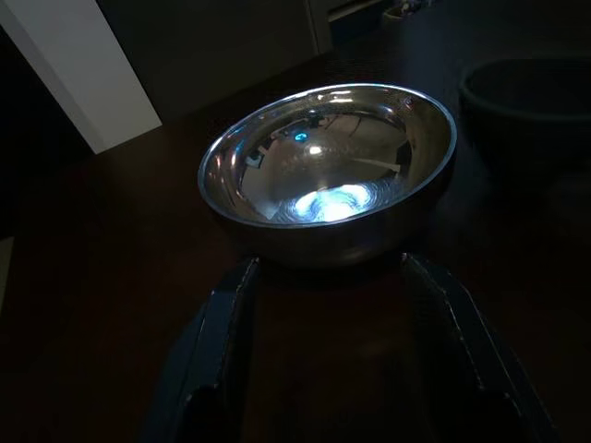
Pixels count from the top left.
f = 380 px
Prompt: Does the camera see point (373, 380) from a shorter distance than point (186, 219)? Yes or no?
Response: yes

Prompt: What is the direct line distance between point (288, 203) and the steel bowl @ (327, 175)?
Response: The 3D distance between point (288, 203) and the steel bowl @ (327, 175) comes to 38 millimeters.

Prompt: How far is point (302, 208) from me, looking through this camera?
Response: The range from the camera to point (302, 208) is 280 millimeters.

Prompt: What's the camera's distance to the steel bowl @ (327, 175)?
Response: The steel bowl @ (327, 175) lies at roughly 290 millimeters from the camera.

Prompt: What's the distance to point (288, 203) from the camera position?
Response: Judging by eye, point (288, 203) is 282 millimeters from the camera.

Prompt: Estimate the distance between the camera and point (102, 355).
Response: The distance between the camera and point (102, 355) comes out to 239 millimeters.

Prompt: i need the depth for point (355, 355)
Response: Judging by eye, point (355, 355) is 199 millimeters from the camera.

